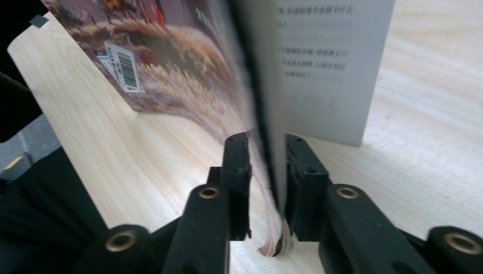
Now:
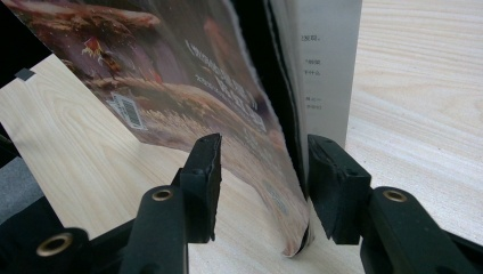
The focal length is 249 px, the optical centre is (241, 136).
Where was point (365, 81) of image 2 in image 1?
[401, 25]
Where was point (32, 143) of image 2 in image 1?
[48, 91]
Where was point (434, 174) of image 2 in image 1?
[471, 133]
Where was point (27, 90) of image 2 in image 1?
[42, 38]
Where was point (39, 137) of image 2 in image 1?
[54, 85]
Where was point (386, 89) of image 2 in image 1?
[426, 34]
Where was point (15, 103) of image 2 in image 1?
[31, 51]
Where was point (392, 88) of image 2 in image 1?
[434, 33]
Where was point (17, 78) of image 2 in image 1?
[32, 25]
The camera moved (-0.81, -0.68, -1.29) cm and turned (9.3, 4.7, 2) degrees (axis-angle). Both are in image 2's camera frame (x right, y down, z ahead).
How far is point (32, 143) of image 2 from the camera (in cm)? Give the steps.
Same point in image 1: (48, 91)
Lens distortion: small
With the camera's turn undone = (48, 91) rotated by (-9.3, -4.7, -2) degrees = (15, 138)
Disparity in x = 15 - 32 = -17 px
Pixels from centre = 15 - 241 = -226 px
Depth = (focal length · move right - pixels from centre · move ahead) / disparity = (249 · (-0.81) - (-226) · (-1.29)) / (-17) = (-201.69 - 291.54) / (-17) = -493.23 / (-17) = 29.0 cm
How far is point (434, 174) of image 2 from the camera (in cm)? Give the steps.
Same point in image 1: (471, 133)
Lens distortion: small
With the camera's turn undone = (471, 133) rotated by (-9.3, -4.7, -2) degrees = (438, 165)
Disparity in y = 165 - 174 = -9 px, too small to triangulate
Estimated depth ≈ 15.8 cm
